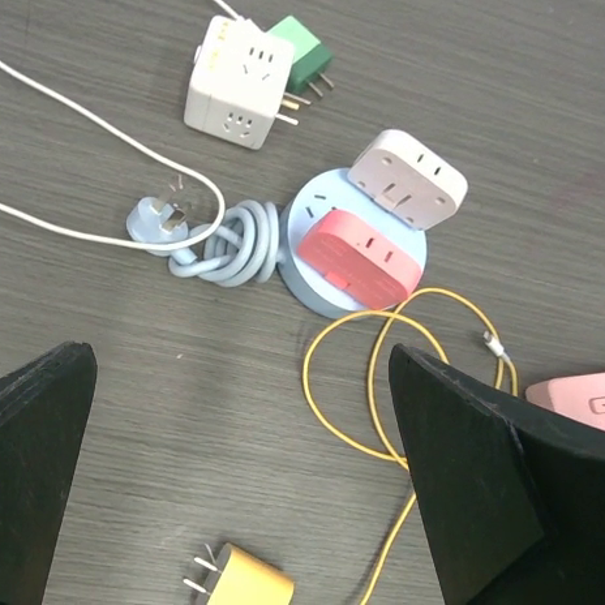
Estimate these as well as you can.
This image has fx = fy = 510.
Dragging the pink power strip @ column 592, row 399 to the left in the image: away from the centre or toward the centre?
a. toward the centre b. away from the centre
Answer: a
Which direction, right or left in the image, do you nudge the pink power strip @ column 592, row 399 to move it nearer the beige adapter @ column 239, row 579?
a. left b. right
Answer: a
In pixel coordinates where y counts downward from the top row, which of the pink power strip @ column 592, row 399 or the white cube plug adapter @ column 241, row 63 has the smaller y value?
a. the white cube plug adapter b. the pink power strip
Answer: a
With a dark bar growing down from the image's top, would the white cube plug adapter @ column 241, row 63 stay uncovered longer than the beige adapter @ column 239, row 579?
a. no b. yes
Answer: a
